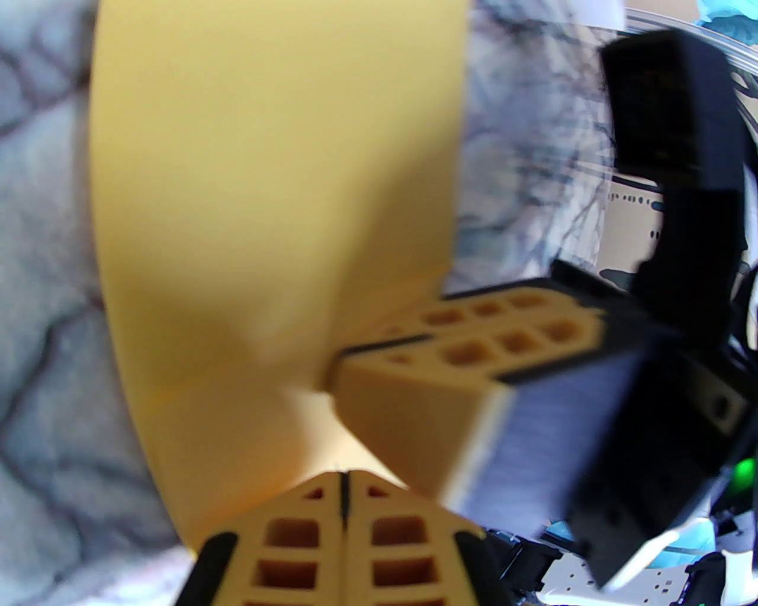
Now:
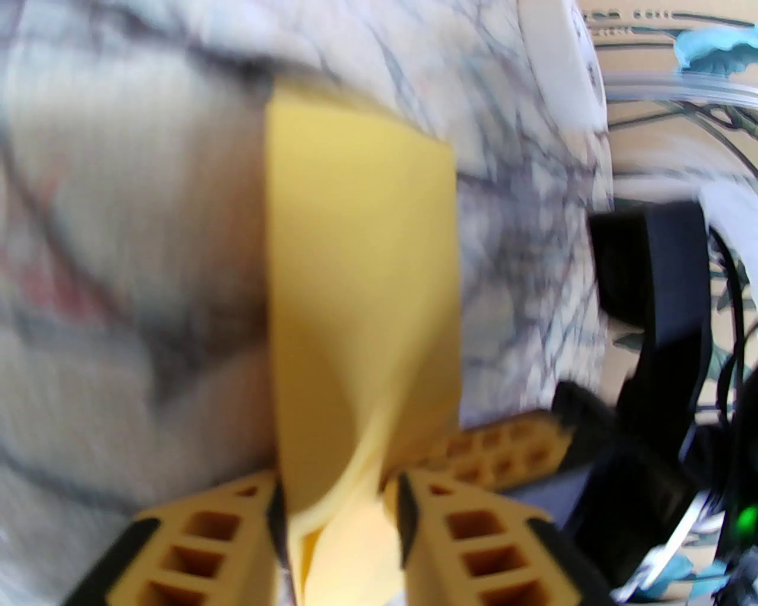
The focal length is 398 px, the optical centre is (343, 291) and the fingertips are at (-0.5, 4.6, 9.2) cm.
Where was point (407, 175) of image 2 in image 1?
out of view
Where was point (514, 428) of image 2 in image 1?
[516, 298]
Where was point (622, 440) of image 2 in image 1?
[660, 327]
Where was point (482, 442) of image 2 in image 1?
[475, 314]
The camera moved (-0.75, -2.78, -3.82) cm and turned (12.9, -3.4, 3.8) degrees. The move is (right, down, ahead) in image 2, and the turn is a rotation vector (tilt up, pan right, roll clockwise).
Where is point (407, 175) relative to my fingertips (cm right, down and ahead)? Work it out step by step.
Same point in image 1: out of view, so can't triangulate
Depth by eye ~ 11.5 cm
Right of the camera ~ 1.9 cm
Down from the camera ~ -3.5 cm
Offset = (right, down, depth) - fingertips = (1.9, -3.5, 11.5) - (-0.5, 4.6, 9.2) = (2.4, -8.1, 2.3) cm
Between the fingers? no
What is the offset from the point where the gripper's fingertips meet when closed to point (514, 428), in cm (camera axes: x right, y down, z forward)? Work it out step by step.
Same point in image 1: (516, 298)
Lens distortion: too large to triangulate
Depth by eye ~ 12.7 cm
Right of the camera ~ 6.2 cm
Down from the camera ~ 5.0 cm
Offset = (right, down, depth) - fingertips = (6.2, 5.0, 12.7) - (-0.5, 4.6, 9.2) = (6.7, 0.4, 3.5) cm
Between the fingers? no
